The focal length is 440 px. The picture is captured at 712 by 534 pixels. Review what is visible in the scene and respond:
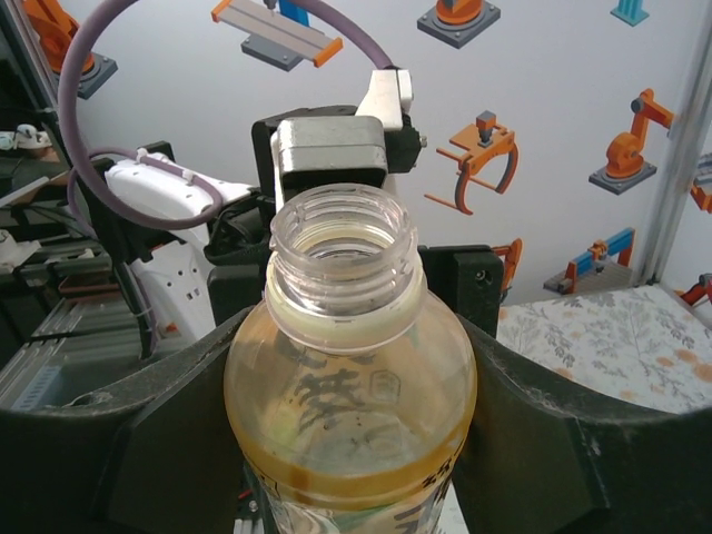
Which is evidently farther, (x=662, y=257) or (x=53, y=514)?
(x=662, y=257)

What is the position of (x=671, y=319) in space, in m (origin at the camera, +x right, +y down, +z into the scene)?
(0.557, 0.097, 0.770)

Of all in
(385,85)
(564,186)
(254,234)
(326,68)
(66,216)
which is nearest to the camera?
(385,85)

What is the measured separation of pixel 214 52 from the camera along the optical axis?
25.49 inches

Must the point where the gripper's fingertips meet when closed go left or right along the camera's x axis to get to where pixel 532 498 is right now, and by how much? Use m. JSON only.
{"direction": "right", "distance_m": 0.032}

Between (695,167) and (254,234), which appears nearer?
(254,234)

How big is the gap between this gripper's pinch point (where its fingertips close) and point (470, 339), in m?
0.046

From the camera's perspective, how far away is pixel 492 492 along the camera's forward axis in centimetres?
9.8

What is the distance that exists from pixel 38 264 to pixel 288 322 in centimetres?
137.3

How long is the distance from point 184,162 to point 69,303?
1.857ft

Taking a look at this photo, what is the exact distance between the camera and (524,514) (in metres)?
0.080

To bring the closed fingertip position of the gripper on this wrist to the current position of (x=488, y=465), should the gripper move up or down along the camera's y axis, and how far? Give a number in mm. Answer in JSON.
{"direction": "down", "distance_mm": 27}

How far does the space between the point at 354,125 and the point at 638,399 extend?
67.1cm

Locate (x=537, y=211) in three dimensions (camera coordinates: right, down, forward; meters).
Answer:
(0.342, -0.102, 0.829)

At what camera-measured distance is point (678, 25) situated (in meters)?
0.673

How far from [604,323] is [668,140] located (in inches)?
13.57

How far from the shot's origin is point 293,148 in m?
0.166

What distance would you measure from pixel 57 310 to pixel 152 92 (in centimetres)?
63.9

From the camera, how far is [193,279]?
0.518 metres

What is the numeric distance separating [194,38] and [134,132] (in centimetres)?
18.1

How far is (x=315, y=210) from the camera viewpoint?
0.102m

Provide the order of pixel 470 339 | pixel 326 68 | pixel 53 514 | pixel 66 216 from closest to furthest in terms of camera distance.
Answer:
pixel 53 514 < pixel 470 339 < pixel 326 68 < pixel 66 216

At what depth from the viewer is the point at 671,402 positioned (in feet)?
2.054

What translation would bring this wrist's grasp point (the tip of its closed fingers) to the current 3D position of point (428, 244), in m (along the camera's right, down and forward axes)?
(0.138, -0.060, 0.699)

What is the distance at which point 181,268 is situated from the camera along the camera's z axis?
0.512 meters

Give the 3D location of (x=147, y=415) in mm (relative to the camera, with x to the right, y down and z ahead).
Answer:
(-33, 24, 68)
